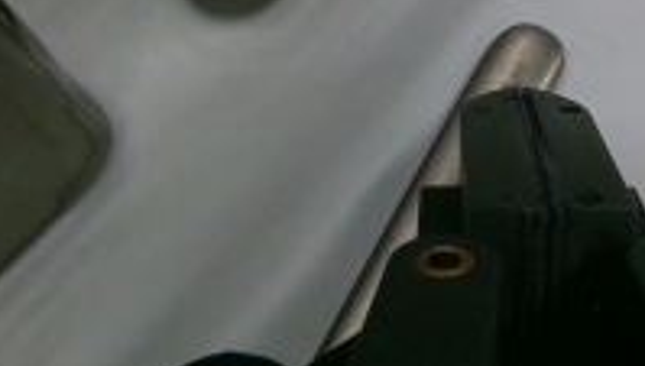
From the viewpoint of this photo, point (296,56) is 127 millimetres away.
From the look of it, point (183,53) is 130 millimetres from the camera.
Between point (189,170) and point (478,137), the object deeper in the scene is point (189,170).
Ranking point (231,364) and point (144,228) by depth, the farther comes out as point (144,228).
The camera is separated from point (30,341) by 116 millimetres.
